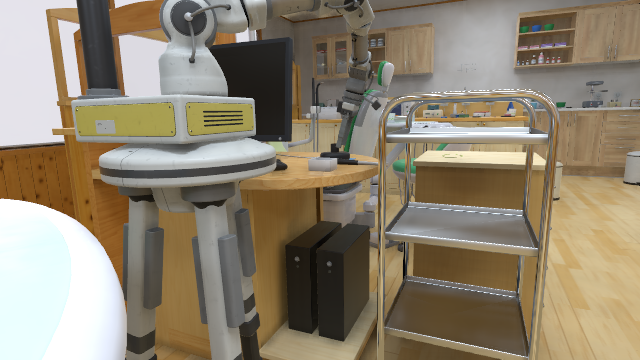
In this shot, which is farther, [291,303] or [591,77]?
[591,77]

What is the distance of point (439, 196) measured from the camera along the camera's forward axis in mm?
1446

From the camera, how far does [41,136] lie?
299.7 cm

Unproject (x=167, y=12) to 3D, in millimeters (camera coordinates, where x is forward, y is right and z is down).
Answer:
(674, -281, -309)

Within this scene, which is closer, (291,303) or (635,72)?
(291,303)

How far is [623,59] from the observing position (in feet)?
15.438

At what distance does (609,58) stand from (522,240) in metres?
5.227

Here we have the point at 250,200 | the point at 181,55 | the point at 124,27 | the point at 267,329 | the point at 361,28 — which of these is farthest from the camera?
the point at 124,27

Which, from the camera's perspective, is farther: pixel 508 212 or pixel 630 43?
pixel 630 43

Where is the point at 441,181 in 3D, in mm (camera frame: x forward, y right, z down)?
(1433, 476, 6)

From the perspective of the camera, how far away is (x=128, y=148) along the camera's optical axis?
0.655m

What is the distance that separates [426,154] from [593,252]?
1552 mm

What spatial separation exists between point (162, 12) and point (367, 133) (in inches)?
76.36

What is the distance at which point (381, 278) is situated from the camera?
3.489 ft

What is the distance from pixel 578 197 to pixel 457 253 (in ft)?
10.373

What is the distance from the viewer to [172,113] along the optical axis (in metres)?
0.594

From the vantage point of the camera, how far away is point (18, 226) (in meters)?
0.326

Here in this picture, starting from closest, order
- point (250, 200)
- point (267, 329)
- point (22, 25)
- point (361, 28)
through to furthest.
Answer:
1. point (361, 28)
2. point (250, 200)
3. point (267, 329)
4. point (22, 25)

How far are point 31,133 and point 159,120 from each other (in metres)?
3.104

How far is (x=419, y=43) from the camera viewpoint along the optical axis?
5.651 meters

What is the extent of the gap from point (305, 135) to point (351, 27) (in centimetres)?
347.7

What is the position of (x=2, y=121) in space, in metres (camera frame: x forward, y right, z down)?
(2.747, -2.384, -0.439)

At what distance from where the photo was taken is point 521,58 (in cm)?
540.1
